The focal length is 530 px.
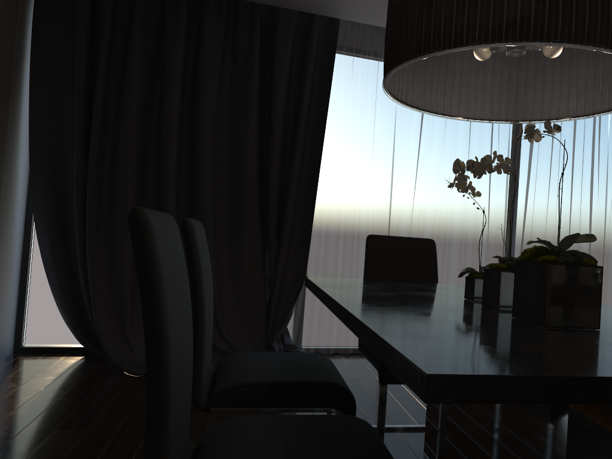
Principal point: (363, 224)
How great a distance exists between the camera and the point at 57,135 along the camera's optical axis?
139 inches

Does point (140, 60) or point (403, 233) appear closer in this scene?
point (140, 60)

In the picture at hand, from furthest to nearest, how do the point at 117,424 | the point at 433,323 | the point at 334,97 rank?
the point at 334,97 → the point at 117,424 → the point at 433,323

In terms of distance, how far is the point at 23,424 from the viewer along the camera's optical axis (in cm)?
237

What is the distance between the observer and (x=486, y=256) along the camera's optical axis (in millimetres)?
4577

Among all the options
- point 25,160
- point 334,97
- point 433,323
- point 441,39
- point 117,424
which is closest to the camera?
point 433,323

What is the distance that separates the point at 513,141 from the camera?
4.71 metres

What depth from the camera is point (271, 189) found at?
3.88 meters

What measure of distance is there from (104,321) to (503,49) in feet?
10.1

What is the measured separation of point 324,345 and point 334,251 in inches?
29.6

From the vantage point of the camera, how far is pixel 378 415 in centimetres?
211

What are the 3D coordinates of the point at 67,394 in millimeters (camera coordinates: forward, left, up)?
(2812, 1588, -909)

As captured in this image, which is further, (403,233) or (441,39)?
(403,233)

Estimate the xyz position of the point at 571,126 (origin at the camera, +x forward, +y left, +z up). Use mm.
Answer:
(4873, -1922, 907)

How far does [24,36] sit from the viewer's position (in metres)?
3.33

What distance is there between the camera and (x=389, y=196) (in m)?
4.35

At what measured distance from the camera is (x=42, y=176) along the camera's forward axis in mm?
3482

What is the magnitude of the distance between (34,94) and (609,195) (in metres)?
4.82

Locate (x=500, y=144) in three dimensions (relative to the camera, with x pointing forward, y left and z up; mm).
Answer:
(4698, -1222, 709)

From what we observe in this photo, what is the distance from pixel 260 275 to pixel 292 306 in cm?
33

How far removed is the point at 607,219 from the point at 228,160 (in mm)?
3542

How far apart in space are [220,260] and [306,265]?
62 cm

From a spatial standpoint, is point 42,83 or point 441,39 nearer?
point 441,39
